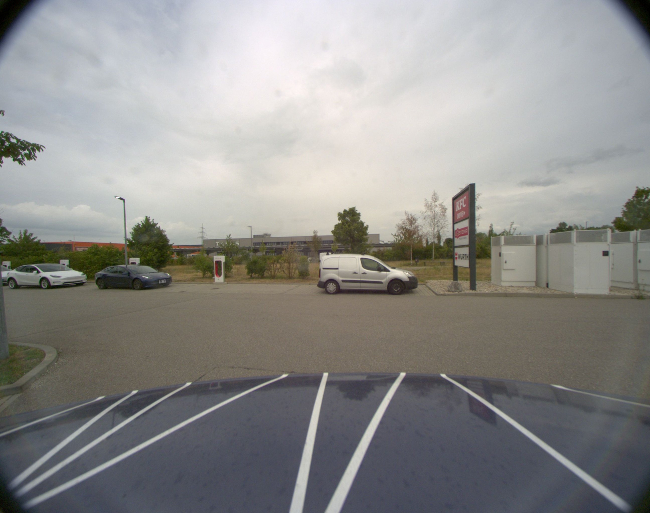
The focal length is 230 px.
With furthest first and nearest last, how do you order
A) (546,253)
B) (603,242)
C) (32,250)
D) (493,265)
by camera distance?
(32,250) > (493,265) > (546,253) > (603,242)

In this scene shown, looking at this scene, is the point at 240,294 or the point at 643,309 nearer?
the point at 643,309

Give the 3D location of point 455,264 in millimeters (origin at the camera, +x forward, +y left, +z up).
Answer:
(11277, -6392, -266)

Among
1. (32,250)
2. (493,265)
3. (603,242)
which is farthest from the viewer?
(32,250)

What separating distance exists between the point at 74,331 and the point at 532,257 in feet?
51.6

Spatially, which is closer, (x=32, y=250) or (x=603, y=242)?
(x=603, y=242)

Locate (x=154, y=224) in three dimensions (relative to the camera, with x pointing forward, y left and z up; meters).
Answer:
(23.26, 17.48, 3.49)

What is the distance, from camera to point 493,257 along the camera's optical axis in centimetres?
1082

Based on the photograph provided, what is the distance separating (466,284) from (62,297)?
20807 mm

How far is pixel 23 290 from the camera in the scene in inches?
590

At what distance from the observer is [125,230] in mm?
16335

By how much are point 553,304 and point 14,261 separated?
1646 inches

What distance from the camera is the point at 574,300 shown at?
7962mm

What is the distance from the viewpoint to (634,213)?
55.0 feet

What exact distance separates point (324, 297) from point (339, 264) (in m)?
1.64

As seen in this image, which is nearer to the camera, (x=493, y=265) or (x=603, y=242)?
(x=603, y=242)

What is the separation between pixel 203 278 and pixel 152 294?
17.4 ft

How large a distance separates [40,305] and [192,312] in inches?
305

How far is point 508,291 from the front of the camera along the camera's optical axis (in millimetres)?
9802

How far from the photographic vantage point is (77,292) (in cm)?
1320

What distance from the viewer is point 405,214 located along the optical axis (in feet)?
89.9

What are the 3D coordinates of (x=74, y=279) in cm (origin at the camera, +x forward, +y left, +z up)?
(1541, 1701, -140)

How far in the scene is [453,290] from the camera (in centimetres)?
911
